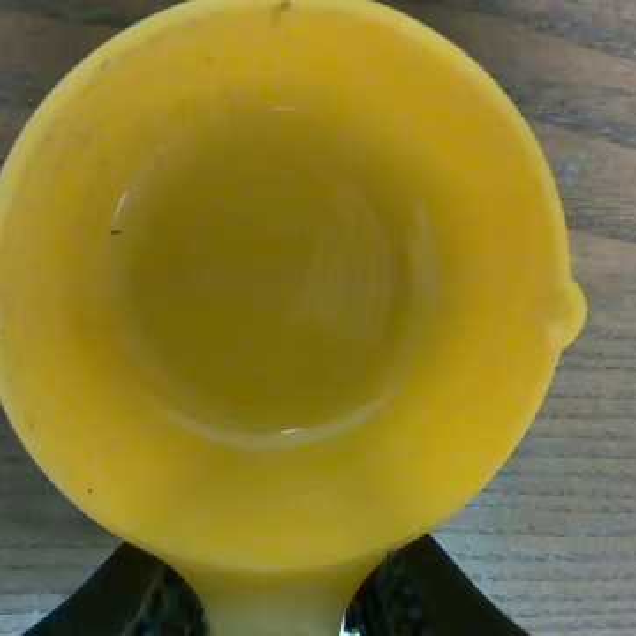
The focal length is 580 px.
How far does the yellow scoop at (271, 299) lie from the point of view of this shot?
[A] 0.129 meters
[B] 0.088 meters
[C] 0.061 meters
B
Give the two-axis move, ignoring depth, that centers the gripper on the yellow scoop at (271, 299).
[A] left 0.001 meters, then down 0.036 meters
[B] left 0.001 meters, then up 0.036 meters
B
